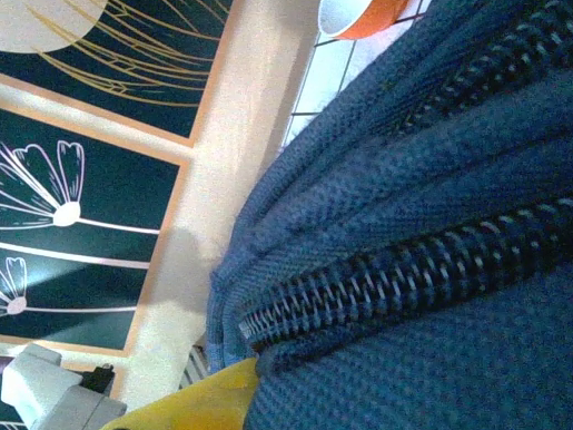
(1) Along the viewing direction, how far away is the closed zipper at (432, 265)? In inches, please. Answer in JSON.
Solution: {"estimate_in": 2.5}
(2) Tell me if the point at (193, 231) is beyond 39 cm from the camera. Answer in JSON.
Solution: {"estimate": true}
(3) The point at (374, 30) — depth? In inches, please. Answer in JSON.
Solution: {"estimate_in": 18.4}
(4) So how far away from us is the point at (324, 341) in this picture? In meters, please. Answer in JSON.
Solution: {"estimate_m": 0.069}
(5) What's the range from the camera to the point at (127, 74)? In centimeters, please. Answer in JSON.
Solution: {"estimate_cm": 60.7}
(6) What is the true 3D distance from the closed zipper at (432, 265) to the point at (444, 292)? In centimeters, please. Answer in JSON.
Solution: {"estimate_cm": 0.4}
